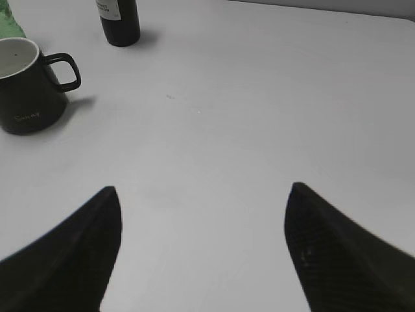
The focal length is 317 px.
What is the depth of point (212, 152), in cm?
39.4
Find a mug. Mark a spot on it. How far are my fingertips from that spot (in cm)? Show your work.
Where the fingertips would meet: pixel (205, 211), depth ≈ 12.1 cm
Mug: pixel (29, 87), depth ≈ 36.2 cm
Forward = object depth - fingertip depth = 36.2 - 12.1 = 24.1 cm
Right of the fingertips ≈ -20.1 cm
Down from the fingertips ≈ -9.0 cm
Distance = sqrt(forward^2 + right^2 + down^2) = sqrt(24.1^2 + (-20.1)^2 + (-9.0)^2) = 32.6 cm
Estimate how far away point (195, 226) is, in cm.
33.3
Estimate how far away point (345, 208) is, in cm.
34.8
